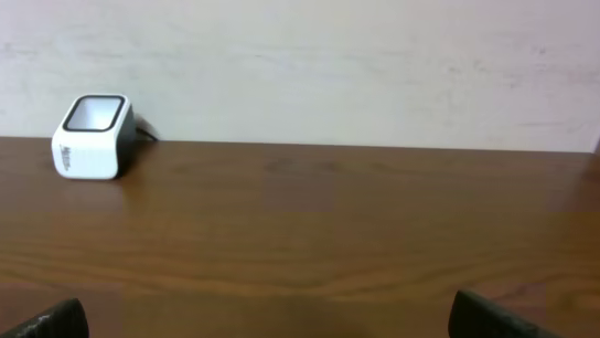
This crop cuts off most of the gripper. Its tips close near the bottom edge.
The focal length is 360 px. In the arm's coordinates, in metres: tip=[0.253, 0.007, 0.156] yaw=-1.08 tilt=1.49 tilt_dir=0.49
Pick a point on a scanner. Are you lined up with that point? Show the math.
Scanner: pixel (94, 137)
Where the gripper would land if it went straight down: below the picture
Error right in the picture ≈ -0.217 m
Error up in the picture ≈ 0.378 m
Picture right, in the arm's axes = (cos(yaw), sin(yaw)) = (cos(-1.08), sin(-1.08)) = (0.471, -0.882)
Picture up, in the arm's axes = (-sin(yaw), cos(yaw)) = (0.882, 0.471)
Move = error right × picture right + error up × picture up = -0.217 × (0.471, -0.882) + 0.378 × (0.882, 0.471) = (0.231, 0.369) m
Target = tip + move = (0.253, 0.007) + (0.231, 0.369) = (0.484, 0.376) m
Distance to move = √(0.231² + 0.369²) = 0.435 m
Lined up (within 0.02 m)? 0.435 ≥ 0.02, so no
